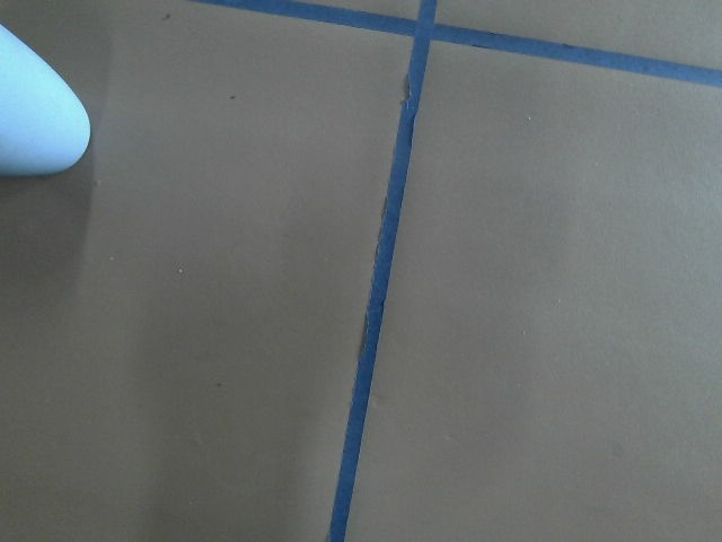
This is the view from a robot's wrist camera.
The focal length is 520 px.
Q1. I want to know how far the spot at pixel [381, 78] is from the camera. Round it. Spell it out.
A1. Thirteen inches

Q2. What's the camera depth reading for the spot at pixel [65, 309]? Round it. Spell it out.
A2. Thirteen inches

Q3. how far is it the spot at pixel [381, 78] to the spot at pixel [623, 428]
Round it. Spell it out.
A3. Ten inches

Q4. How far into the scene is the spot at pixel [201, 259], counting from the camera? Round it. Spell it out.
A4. Thirteen inches

